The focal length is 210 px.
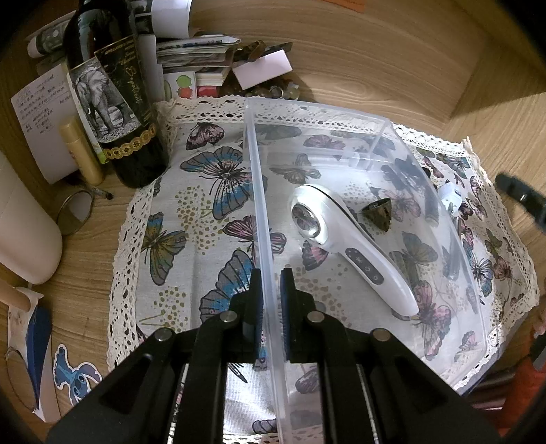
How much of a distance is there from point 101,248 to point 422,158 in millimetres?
478

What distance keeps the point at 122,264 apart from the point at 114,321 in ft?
0.176

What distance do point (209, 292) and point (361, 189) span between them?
19.4cm

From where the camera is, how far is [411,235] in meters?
0.207

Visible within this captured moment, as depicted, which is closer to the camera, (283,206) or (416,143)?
(283,206)

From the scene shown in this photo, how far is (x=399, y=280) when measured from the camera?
0.139 meters

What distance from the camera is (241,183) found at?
0.212 m

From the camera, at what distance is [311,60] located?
0.268m

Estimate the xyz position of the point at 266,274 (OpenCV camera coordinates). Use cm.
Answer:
(-0.3, 2.5, 9.8)

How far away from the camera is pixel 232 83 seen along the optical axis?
228 millimetres

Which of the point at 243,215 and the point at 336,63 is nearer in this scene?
the point at 243,215

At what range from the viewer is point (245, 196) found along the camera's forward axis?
20.5 cm

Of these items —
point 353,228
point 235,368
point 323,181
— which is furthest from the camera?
point 323,181

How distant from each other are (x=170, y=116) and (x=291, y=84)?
0.173 m

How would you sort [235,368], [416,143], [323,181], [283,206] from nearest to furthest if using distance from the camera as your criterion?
[235,368], [283,206], [323,181], [416,143]

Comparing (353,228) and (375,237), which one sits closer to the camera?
(353,228)

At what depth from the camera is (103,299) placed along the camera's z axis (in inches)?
5.52

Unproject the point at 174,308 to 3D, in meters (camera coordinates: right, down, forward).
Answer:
(-0.075, 0.067, 0.142)

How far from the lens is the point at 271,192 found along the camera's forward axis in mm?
211

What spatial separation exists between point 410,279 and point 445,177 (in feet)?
0.805

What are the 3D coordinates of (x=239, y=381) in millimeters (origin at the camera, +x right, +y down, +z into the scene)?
(-24, 113, 118)

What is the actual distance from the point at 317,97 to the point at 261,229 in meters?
0.327

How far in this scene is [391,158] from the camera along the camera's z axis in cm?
20.0
